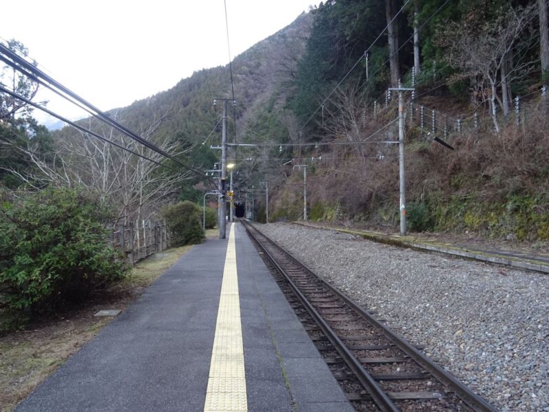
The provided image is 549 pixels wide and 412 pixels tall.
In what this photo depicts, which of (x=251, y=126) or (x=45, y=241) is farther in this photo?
(x=251, y=126)

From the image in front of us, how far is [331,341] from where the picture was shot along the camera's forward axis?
5.70m

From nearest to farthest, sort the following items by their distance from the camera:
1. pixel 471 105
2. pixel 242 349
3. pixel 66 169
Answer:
pixel 242 349, pixel 66 169, pixel 471 105

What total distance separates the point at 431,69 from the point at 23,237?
86.9 ft

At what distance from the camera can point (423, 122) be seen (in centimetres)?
2482

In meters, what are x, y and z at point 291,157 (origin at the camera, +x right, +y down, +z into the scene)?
(2.40, -6.96, 55.57)

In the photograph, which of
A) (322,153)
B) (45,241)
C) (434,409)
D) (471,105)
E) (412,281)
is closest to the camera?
(434,409)

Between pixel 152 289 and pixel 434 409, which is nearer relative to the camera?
pixel 434 409

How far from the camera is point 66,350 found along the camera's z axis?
5.01 m

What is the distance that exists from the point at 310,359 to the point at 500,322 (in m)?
3.02

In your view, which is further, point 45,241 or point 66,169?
point 66,169

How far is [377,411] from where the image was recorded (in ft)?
12.5

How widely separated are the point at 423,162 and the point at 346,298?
576 inches

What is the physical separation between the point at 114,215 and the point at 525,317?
7871 mm

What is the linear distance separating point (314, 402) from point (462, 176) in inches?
629

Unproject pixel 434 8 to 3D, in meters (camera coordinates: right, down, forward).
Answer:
(9.09, -11.20, 22.08)

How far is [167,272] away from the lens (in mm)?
11173

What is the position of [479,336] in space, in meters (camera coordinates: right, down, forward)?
(2.90, 1.85, 5.53)

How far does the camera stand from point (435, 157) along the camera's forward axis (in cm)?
1985

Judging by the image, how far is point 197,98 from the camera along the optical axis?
218 ft

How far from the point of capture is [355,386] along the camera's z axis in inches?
173

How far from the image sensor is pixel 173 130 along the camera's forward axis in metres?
33.4

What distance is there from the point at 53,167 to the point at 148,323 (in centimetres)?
1464
